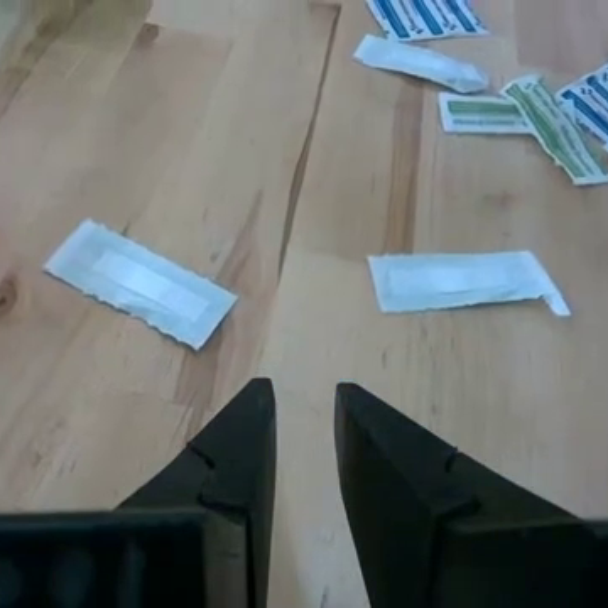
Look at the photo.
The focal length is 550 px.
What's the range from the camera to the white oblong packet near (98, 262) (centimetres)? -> roughly 18.0cm
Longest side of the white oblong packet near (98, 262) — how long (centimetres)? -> roughly 6.0cm
